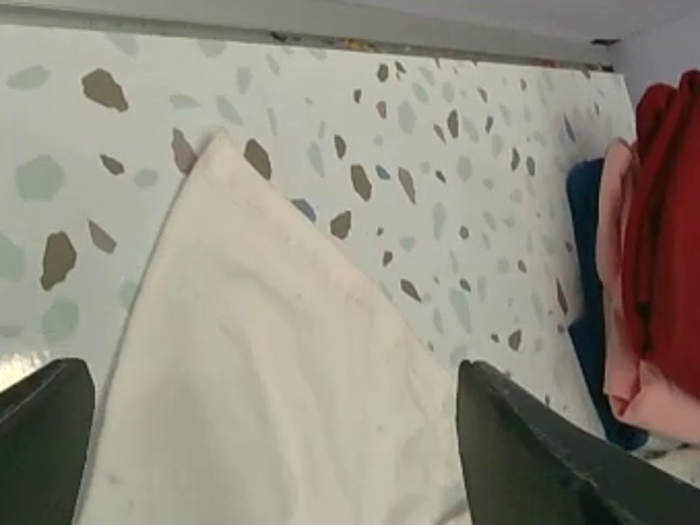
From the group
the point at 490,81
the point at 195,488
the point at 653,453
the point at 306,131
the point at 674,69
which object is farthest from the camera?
the point at 674,69

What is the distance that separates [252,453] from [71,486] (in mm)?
178

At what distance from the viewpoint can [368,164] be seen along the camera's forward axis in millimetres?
410

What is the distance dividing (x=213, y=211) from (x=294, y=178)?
5.5cm

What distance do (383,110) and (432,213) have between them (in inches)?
2.49

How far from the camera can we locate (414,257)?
16.60 inches

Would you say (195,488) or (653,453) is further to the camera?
(653,453)

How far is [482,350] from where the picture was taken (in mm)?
454

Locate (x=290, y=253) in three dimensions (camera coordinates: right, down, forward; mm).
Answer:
(-26, -4, 349)

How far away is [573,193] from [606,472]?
523 mm

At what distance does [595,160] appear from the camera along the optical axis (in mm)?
611

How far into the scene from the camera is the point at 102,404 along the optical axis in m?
0.263

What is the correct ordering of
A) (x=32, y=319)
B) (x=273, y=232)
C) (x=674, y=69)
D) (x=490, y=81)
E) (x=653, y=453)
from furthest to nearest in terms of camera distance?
(x=674, y=69) → (x=653, y=453) → (x=490, y=81) → (x=273, y=232) → (x=32, y=319)

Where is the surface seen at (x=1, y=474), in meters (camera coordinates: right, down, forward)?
(-0.045, 0.027, 0.103)

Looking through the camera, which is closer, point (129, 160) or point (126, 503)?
point (126, 503)

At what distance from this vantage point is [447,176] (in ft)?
1.532

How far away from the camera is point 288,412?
1.075 feet

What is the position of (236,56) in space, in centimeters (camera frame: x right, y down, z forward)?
(-5.0, -9.0, 34.9)

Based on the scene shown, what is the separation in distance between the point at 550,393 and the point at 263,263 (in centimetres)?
24.6

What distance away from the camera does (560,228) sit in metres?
0.574

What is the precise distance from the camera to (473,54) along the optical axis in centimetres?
56.5

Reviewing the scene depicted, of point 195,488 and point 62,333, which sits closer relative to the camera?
point 62,333

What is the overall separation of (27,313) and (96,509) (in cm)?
6.6
